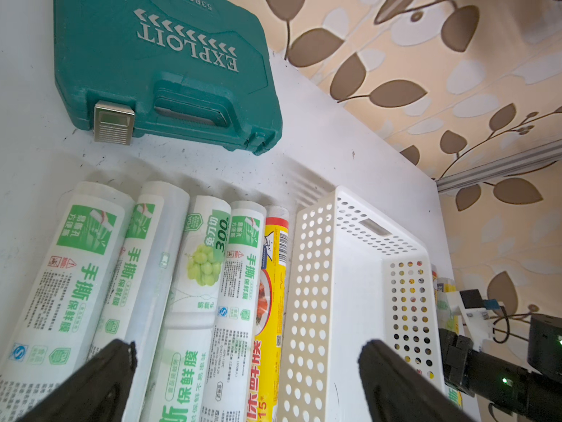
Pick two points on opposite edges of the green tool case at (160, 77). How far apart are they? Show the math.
Actual size ≈ 24.2 cm
Edges: (55, 77), (272, 77)
Apparent size = 272 - 55 = 217 px
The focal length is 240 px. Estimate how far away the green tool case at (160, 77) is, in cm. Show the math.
Distance from the camera = focal length · actual size / apparent size = 240 · 24.2 / 217 = 26.8 cm
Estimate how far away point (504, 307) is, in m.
0.623
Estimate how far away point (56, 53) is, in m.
0.197
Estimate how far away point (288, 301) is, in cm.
32.2
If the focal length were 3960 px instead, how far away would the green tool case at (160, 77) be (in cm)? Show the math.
Distance from the camera = focal length · actual size / apparent size = 3960 · 24.2 / 217 = 441.6 cm
